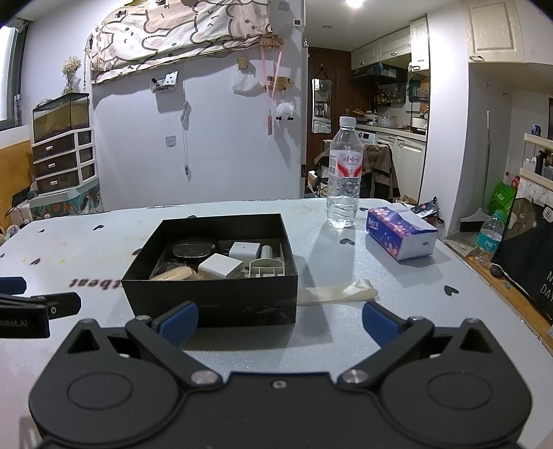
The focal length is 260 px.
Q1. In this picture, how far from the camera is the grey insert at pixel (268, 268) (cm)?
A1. About 34.6 centimetres.

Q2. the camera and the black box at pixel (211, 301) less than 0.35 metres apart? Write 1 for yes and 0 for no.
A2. 1

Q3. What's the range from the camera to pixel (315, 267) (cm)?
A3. Roughly 38.6 centimetres.

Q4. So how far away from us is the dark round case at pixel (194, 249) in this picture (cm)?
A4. Depth: 36.5 centimetres.

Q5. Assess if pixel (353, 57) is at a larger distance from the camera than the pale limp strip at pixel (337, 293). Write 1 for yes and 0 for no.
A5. 1

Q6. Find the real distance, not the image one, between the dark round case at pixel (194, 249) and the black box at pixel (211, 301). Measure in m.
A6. My estimate is 0.136 metres.

